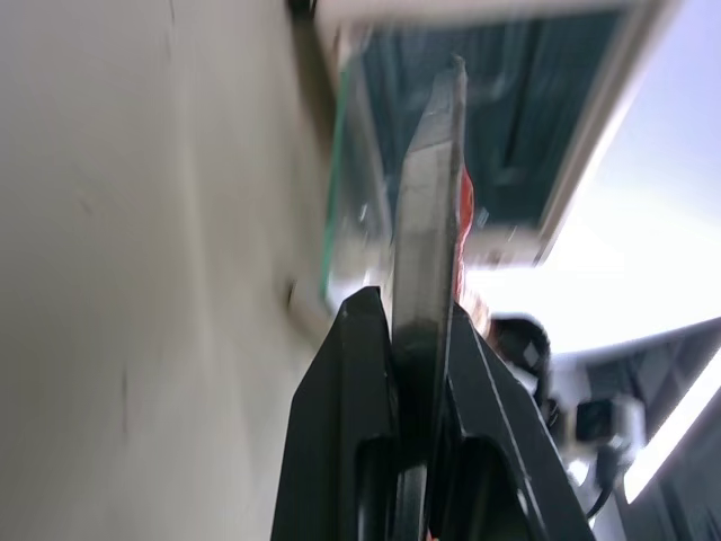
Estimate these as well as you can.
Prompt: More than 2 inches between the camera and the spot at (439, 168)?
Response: Yes.

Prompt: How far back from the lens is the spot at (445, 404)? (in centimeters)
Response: 6.2

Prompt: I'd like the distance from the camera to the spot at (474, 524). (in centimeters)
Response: 6.0

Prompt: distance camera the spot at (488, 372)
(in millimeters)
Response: 66

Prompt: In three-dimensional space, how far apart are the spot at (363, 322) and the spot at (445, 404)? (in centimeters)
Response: 2.0

